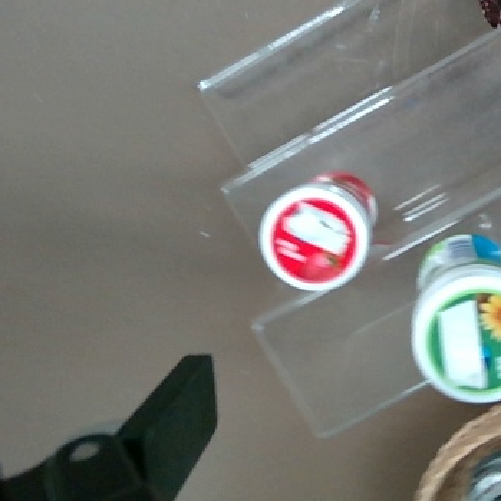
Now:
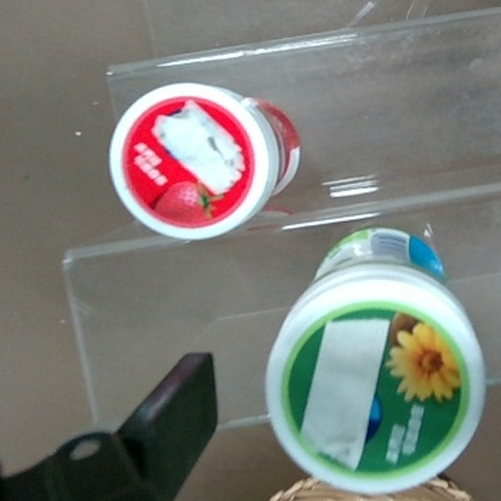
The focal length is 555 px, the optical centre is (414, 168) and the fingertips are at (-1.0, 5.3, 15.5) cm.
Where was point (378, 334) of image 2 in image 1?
[470, 310]
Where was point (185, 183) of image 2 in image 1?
[317, 254]
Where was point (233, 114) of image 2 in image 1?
[329, 200]
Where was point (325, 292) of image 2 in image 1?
[430, 296]
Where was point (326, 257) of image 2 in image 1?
[420, 269]
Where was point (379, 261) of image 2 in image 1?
[456, 266]
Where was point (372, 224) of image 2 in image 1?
[443, 236]
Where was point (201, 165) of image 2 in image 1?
[322, 240]
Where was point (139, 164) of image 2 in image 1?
[285, 253]
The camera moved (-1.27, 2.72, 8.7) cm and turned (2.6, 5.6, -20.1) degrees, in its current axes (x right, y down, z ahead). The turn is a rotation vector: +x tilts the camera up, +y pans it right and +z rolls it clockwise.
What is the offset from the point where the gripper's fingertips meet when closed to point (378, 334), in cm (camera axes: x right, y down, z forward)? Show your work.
Same point in image 1: (470, 310)
Lens distortion: small, but there's too little parallax to triangulate reliably
Depth by eye ≈ 13.3 cm
Right of the camera = (x - centre x) × depth / focal length = (378 - 414) × 13.3 / 555 = -0.9 cm
Down from the camera = (y - centre y) × depth / focal length = (334 - 168) × 13.3 / 555 = 4.0 cm
From the fingertips = (right, down, depth) - fingertips = (-0.9, 4.0, 13.3) - (-1.0, 5.3, 15.5) = (0.1, -1.3, -2.2) cm
Is that point where the fingertips would close? maybe
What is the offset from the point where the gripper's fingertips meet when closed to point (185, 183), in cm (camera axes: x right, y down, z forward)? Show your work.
Same point in image 1: (317, 254)
Lens distortion: small
Without the rotation = (317, 254) rotated by (-2.6, -5.6, 20.1) degrees = (231, 232)
Shift in y = 232 - 183 = 49 px
Pixels from centre = 232 - 168 = 64 px
Depth = (focal length × move down - pixels from centre × move ahead) / shift = (555 × 2.72 - 64 × 8.7) / 49 = (1509.6 - 556.8) / 49 = 952.8 / 49 = 19.4 cm
Right of the camera = (x - centre x) × depth / focal length = (185 - 414) × 19.4 / 555 = -8.0 cm
Down from the camera = (y - centre y) × depth / focal length = (183 - 168) × 19.4 / 555 = 0.5 cm
From the fingertips = (right, down, depth) - fingertips = (-8.0, 0.5, 19.4) - (-1.0, 5.3, 15.5) = (-7.0, -4.8, 3.9) cm
Is that point where the fingertips would close? no
